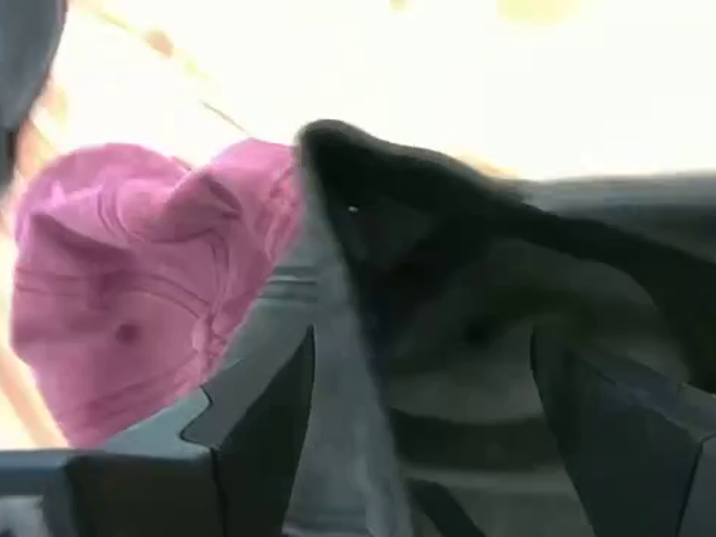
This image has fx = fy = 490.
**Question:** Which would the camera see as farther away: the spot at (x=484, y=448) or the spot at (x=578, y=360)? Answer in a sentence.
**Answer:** It would be the spot at (x=484, y=448).

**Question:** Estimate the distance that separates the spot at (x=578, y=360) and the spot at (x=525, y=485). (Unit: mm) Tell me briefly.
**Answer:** Somewhere around 104mm.

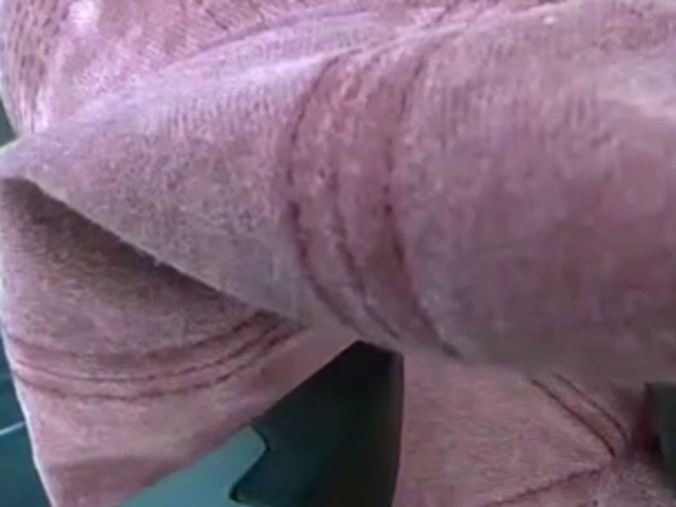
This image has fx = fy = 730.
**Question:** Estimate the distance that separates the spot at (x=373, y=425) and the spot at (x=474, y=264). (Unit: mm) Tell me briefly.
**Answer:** Somewhere around 22mm.

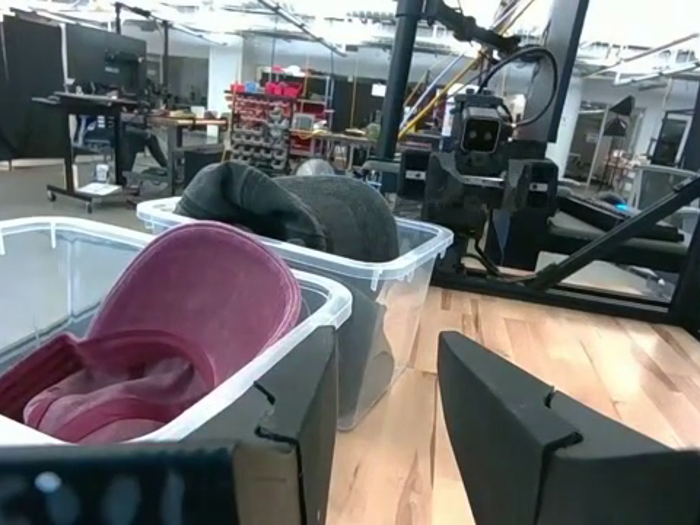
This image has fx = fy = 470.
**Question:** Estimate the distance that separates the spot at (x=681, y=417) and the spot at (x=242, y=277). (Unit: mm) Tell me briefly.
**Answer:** Somewhere around 466mm.

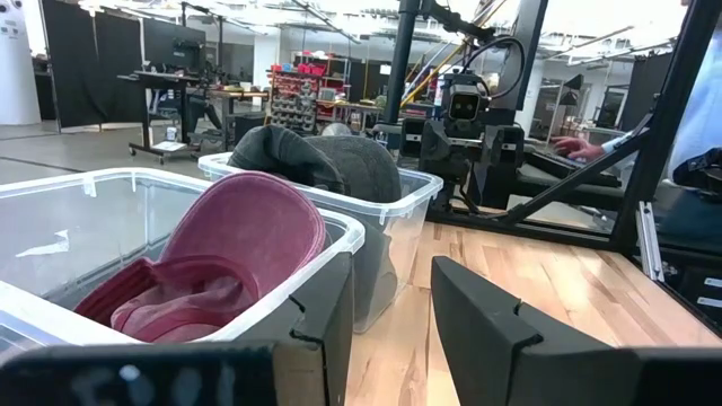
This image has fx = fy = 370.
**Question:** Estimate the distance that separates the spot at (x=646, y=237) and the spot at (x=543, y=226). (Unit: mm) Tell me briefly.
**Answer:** Somewhere around 181mm.

